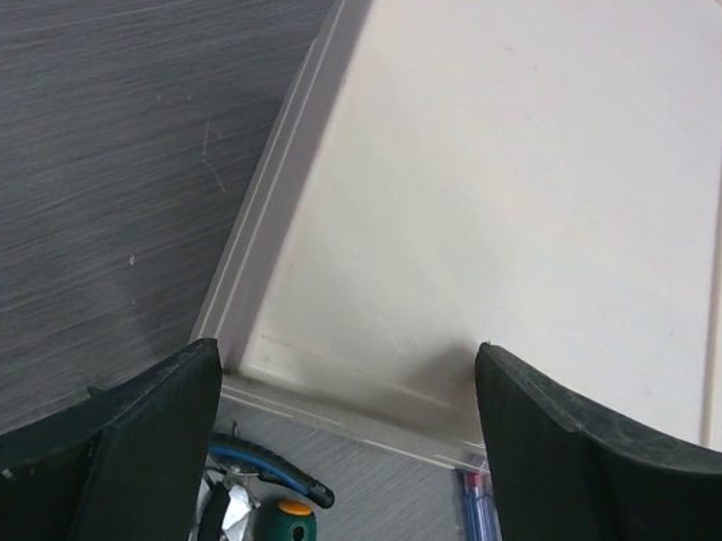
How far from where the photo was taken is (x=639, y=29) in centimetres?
21.2

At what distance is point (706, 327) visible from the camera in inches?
7.48

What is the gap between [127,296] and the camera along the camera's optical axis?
0.337 m

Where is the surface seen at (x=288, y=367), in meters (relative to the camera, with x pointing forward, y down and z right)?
(0.124, 0.023, -0.017)

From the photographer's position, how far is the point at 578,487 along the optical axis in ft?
0.263

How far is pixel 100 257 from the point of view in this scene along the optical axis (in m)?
0.336

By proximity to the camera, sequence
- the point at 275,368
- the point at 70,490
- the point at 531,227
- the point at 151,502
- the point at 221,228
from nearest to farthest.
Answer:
the point at 70,490 < the point at 151,502 < the point at 275,368 < the point at 531,227 < the point at 221,228

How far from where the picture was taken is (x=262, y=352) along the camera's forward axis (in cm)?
12.3

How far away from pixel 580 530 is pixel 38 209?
35.1 cm

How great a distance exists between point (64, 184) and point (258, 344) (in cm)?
28.1

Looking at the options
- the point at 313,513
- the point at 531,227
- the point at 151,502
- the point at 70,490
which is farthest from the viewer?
the point at 313,513

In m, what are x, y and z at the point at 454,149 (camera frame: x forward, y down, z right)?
(0.162, -0.037, 0.028)

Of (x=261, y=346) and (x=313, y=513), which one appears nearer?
(x=261, y=346)

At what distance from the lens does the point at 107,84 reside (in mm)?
360

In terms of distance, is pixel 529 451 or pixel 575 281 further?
pixel 575 281

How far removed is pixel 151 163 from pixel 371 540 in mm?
304

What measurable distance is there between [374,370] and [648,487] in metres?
0.078

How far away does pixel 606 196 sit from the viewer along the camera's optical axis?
0.603ft

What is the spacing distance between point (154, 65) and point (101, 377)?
219 mm

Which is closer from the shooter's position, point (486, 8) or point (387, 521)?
point (486, 8)

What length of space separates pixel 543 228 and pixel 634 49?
0.311ft

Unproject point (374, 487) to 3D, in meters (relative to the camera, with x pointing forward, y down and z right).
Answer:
(0.375, 0.157, 0.010)

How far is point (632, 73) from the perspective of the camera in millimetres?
204
